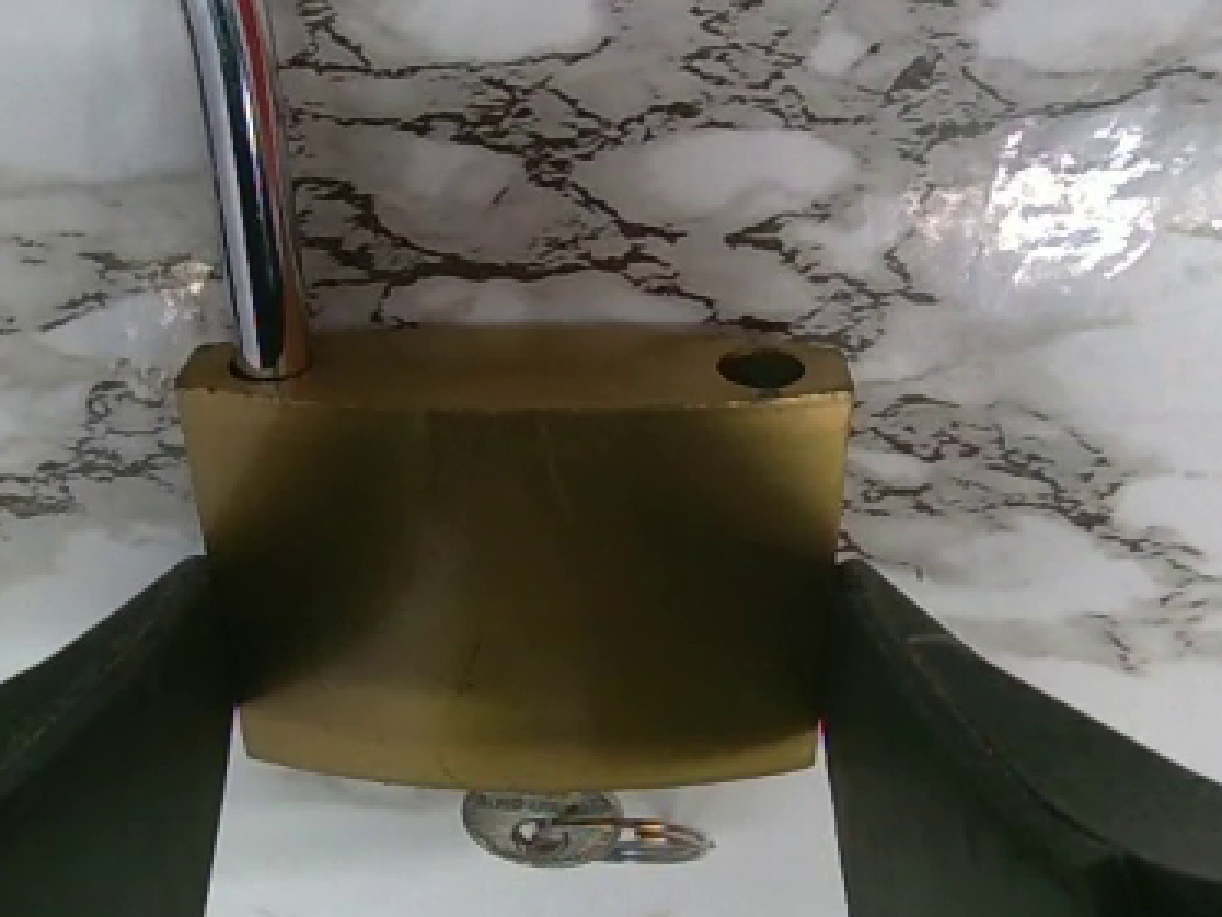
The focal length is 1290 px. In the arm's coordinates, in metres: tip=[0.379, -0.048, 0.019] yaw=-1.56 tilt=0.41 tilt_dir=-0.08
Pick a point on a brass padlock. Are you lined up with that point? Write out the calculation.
Brass padlock: pixel (520, 557)
Going straight down, the gripper lands at: (535, 585)
Gap right in the picture ≈ -0.002 m
Gap up in the picture ≈ 0.014 m
Picture right, in the arm's axes = (cos(yaw), sin(yaw)) = (cos(-1.56), sin(-1.56)) = (0.011, -1.000)
Picture up, in the arm's axes = (-sin(yaw), cos(yaw)) = (1.000, 0.011)
Move = gap right · picture right + gap up · picture up = -0.002 · (0.011, -1.000) + 0.014 · (1.000, 0.011) = (0.014, 0.002) m
New position = tip + move = (0.379, -0.048) + (0.014, 0.002) = (0.393, -0.046) m
Length of the move = √(0.014² + 0.002²) = 0.014 m
Lined up (within 0.02 m)? 0.014 < 0.02, so yes
